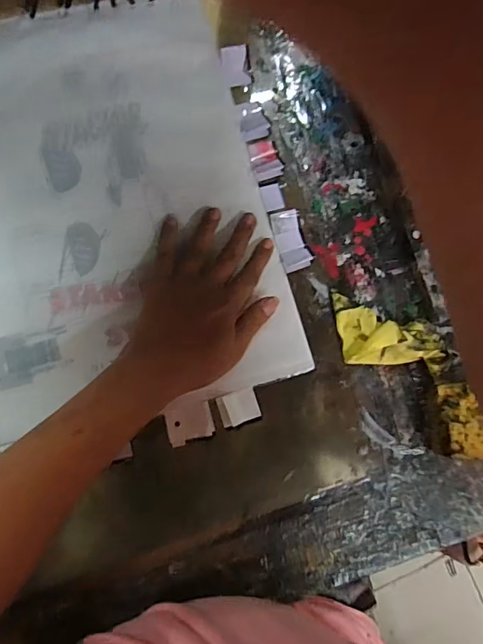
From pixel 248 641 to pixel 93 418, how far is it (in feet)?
0.618

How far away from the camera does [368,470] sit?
452mm

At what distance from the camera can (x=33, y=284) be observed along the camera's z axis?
417 mm

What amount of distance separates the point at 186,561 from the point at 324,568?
0.416ft

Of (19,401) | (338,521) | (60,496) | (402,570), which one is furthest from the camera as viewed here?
(402,570)

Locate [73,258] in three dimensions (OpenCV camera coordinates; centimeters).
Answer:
(-16.1, -6.1, 42.7)

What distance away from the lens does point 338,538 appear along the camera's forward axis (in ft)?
1.431

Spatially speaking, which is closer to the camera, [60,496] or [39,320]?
[60,496]

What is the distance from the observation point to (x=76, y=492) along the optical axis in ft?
1.096

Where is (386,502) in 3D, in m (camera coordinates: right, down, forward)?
(0.136, 0.171, 0.451)

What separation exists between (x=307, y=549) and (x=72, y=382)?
0.265m

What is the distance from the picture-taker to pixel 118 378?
0.359m

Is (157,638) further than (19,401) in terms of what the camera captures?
No

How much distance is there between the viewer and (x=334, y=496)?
0.443m

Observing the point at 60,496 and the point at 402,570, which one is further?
the point at 402,570

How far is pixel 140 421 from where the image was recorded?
0.364 metres

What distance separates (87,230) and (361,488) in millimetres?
359

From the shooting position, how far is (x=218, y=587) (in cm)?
41.3

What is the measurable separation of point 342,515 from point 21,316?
0.352 meters

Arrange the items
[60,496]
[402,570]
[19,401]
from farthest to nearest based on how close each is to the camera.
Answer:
[402,570]
[19,401]
[60,496]

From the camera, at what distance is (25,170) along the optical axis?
42.9 centimetres

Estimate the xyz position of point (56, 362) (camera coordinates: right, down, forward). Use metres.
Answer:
(-0.170, 0.037, 0.408)

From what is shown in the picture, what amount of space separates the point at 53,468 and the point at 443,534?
36.6 centimetres
